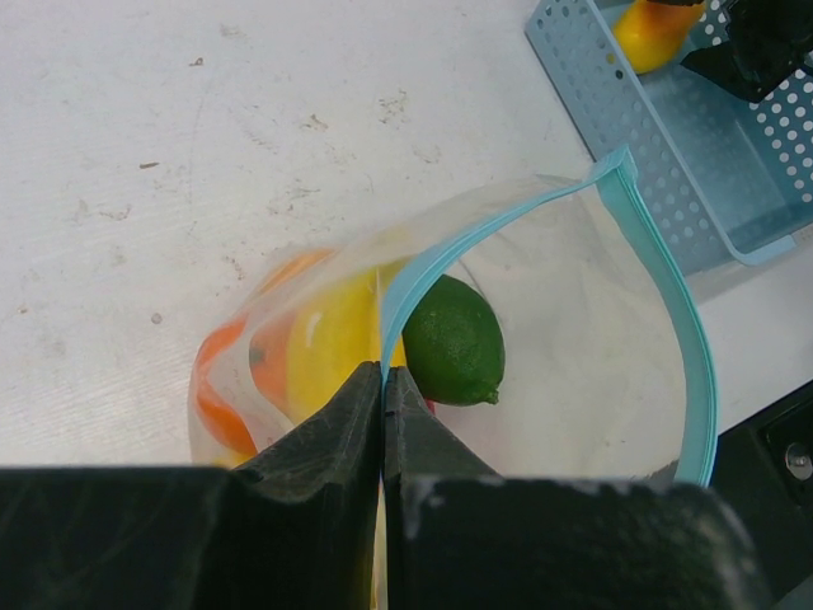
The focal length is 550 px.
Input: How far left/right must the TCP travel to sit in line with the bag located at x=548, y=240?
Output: right: 121 mm
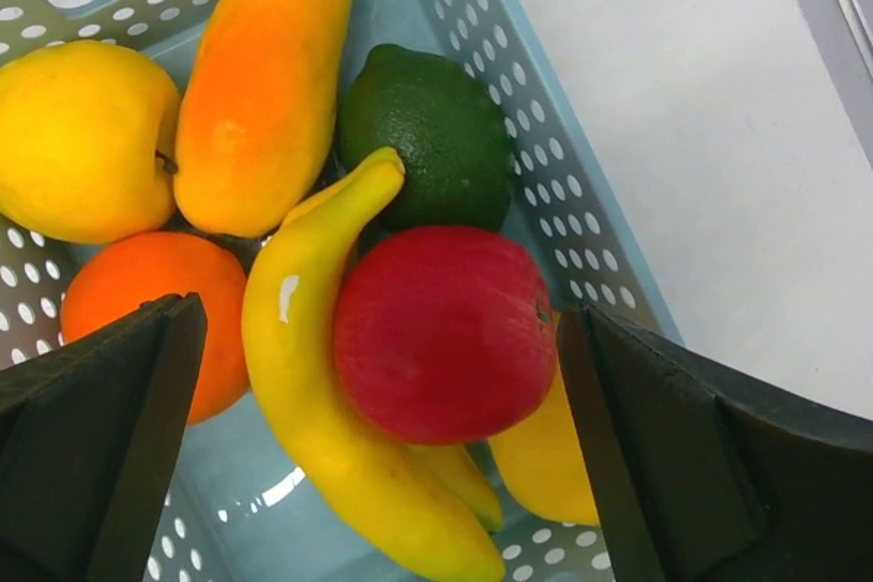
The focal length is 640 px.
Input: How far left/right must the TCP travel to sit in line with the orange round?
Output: left: 80 mm
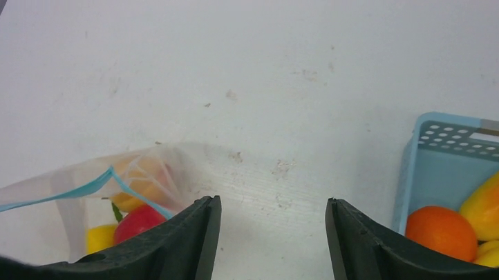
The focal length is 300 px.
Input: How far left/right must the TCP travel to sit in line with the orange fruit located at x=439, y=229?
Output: right: 169 mm
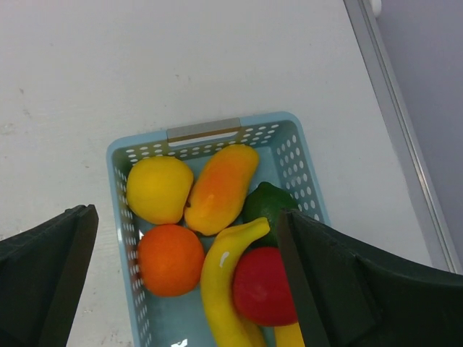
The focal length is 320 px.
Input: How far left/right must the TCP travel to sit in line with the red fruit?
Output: right: 67 mm
